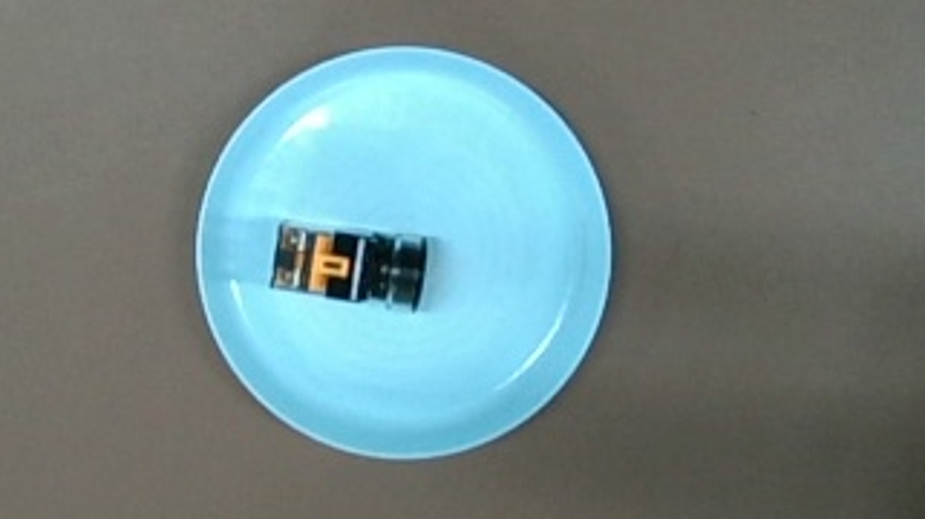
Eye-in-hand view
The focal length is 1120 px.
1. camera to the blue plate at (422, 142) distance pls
Approx. 51.4 centimetres
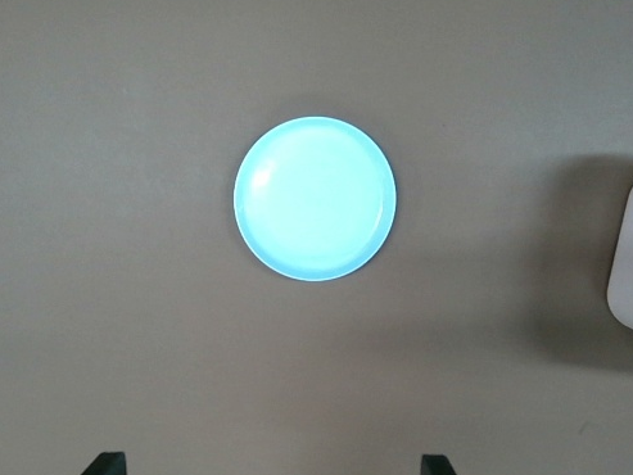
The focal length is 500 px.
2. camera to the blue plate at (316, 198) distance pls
Approx. 58.3 centimetres
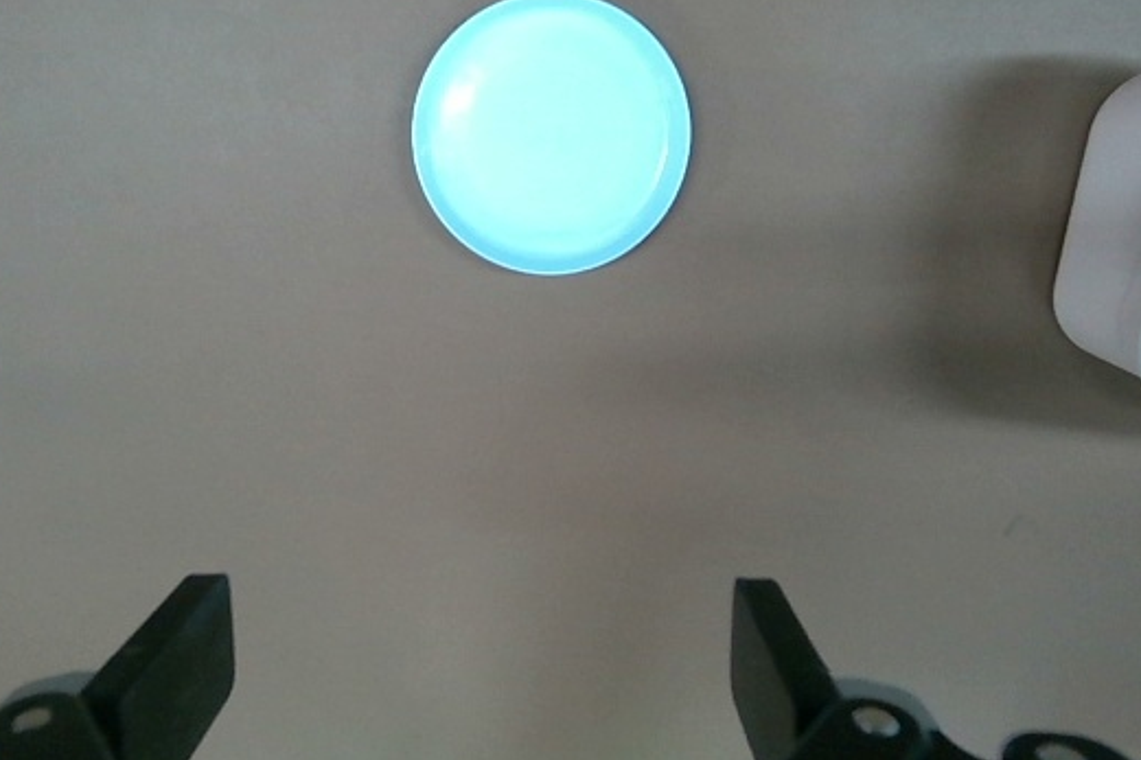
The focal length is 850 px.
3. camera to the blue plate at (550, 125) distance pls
Approx. 57.8 centimetres
